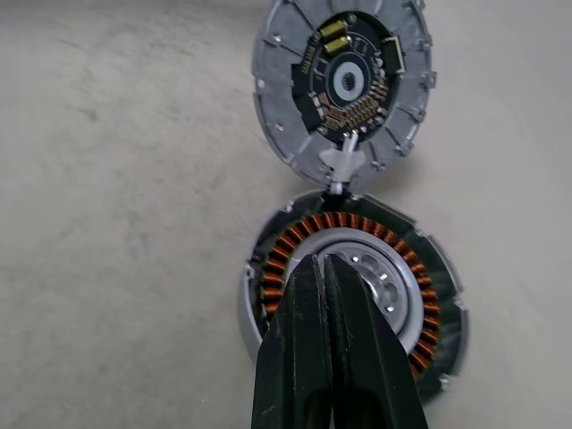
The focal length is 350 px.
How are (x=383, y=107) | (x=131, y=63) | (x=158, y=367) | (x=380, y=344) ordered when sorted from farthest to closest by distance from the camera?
(x=131, y=63) > (x=383, y=107) > (x=158, y=367) > (x=380, y=344)

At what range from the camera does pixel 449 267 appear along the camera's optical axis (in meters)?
0.147

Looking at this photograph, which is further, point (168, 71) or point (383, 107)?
point (168, 71)

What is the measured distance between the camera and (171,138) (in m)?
0.181

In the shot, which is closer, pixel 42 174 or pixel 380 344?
pixel 380 344

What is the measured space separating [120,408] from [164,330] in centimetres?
2.8

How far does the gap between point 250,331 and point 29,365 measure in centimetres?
7.2

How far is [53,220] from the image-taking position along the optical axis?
142 millimetres

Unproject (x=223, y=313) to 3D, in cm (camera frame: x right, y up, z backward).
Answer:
(-2.3, -4.0, -13.9)

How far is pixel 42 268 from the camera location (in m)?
0.131

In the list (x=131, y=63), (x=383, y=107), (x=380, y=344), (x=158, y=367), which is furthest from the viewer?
(x=131, y=63)

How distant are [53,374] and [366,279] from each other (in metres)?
0.114

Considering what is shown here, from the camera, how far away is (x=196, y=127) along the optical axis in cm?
19.1

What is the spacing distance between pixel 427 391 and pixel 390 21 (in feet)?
0.463

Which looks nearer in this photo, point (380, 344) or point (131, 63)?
point (380, 344)

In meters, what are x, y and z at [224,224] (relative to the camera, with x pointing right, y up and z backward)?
(-0.026, -0.006, -0.161)

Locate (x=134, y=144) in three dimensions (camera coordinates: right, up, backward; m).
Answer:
(-0.073, 0.033, -0.174)

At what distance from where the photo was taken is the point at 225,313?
0.139m

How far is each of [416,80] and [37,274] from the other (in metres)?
0.173

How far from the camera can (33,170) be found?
15.2cm

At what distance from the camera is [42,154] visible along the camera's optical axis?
0.158 m

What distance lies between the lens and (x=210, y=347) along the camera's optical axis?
131mm

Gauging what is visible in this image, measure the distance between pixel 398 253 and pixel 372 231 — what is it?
1.4cm
